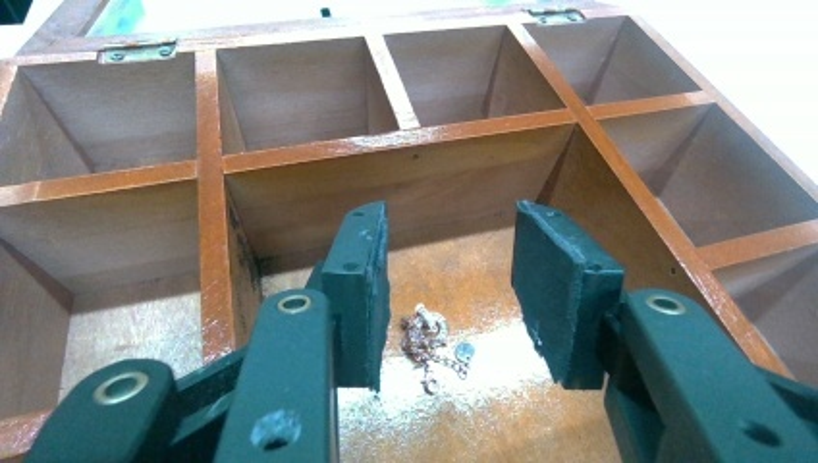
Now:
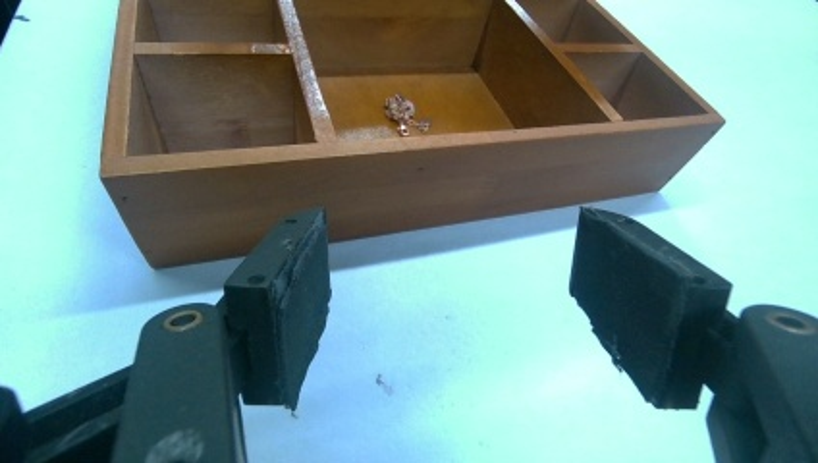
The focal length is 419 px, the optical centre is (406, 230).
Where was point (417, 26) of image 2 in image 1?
[449, 182]
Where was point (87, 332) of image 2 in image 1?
out of view
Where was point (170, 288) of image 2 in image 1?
out of view
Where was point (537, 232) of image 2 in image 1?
out of view
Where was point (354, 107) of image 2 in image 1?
hidden
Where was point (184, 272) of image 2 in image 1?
out of view
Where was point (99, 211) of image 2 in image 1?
out of view
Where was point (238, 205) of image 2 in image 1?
out of view
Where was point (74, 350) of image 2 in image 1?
out of view
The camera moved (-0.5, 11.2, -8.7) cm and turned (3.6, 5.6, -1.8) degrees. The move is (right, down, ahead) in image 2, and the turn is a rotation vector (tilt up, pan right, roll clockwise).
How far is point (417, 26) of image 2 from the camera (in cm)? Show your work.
In image 1: (449, 182)
Lens distortion: small
With the camera's turn undone = (449, 182) rotated by (-3.6, -5.6, 1.8) degrees = (409, 209)
Shift in y = 209 - 26 = 183 px
Pixels from centre = 209 - 230 = -21 px
Depth = (focal length * move down - pixels from centre * move ahead) / shift = (419 * 11.2 - (-21) * (-8.7)) / 183 = (4692.8 - 182.7) / 183 = 4510.1 / 183 = 24.6 cm
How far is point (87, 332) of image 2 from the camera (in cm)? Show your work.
In image 1: out of view, so can't triangulate
Depth by eye: about 13.8 cm
